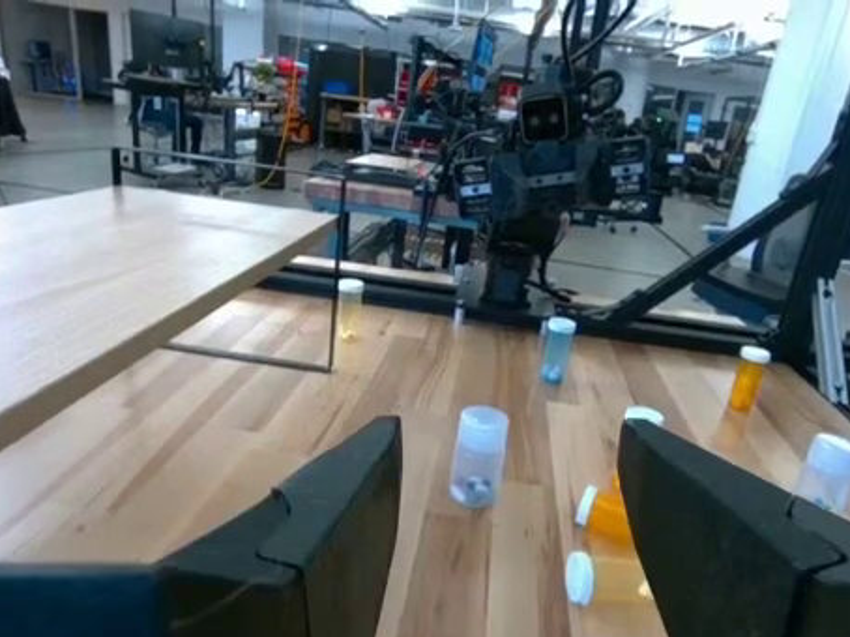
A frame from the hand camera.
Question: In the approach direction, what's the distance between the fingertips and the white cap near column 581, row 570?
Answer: 0.173 m

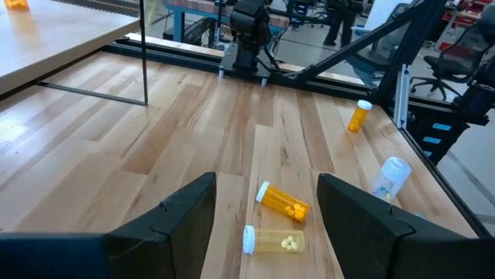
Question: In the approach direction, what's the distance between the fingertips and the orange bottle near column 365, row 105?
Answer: 0.367 m

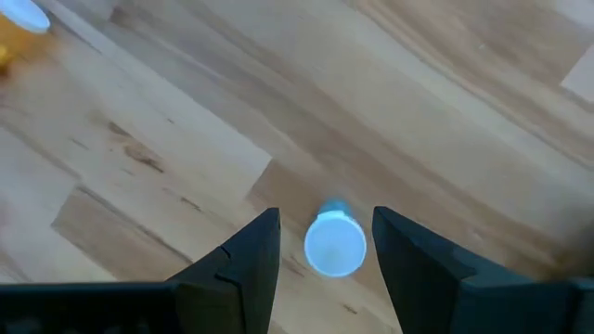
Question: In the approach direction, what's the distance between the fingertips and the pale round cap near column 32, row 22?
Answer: 0.109 m

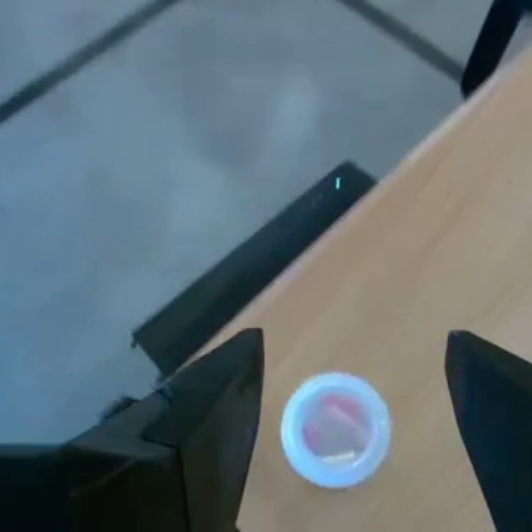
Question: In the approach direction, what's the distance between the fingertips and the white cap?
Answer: 0.068 m

